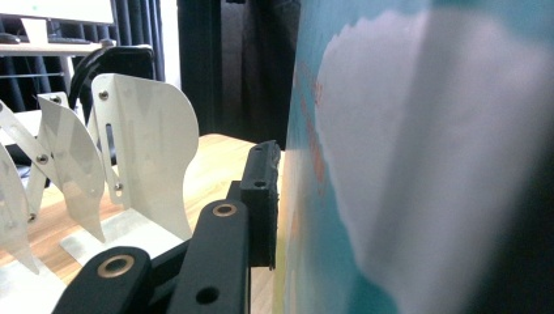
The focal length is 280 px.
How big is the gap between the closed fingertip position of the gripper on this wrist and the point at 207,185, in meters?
0.354

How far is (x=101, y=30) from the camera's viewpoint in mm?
1743

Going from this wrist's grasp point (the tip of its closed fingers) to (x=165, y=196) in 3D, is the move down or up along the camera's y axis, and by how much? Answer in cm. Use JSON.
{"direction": "down", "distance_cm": 3.6}

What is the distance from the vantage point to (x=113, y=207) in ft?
1.215

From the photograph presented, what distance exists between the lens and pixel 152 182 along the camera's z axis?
323 mm

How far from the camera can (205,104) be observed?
1520 millimetres

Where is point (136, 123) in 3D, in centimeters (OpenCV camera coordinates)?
(-15.3, -3.7, 30.8)

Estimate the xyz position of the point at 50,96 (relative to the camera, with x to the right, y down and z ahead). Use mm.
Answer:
(-215, -58, 267)

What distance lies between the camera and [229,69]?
1.555 m

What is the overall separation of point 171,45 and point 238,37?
1.100 meters

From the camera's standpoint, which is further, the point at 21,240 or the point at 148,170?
the point at 148,170

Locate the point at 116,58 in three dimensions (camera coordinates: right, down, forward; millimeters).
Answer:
(-493, -305, 867)

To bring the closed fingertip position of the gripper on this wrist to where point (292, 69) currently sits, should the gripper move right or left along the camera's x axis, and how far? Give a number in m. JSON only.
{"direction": "right", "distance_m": 0.064}

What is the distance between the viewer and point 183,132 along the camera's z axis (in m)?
0.268

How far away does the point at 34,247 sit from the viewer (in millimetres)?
294

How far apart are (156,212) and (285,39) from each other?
122.7 centimetres

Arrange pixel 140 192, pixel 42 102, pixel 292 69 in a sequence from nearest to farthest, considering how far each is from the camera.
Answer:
1. pixel 42 102
2. pixel 140 192
3. pixel 292 69

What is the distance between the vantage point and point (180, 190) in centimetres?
29.5

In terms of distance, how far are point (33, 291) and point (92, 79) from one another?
0.740 metres

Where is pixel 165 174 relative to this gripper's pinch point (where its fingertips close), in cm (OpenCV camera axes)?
(-12.9, 1.1, 19.0)

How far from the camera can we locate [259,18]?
1426 millimetres

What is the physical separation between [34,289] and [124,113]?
18.4 centimetres

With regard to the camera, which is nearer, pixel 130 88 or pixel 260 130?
pixel 130 88

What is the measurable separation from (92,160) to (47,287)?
0.404 feet

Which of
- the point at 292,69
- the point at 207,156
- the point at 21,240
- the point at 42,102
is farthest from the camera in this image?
the point at 292,69

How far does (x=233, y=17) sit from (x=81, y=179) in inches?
55.30

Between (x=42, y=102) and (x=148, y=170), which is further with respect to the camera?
(x=148, y=170)
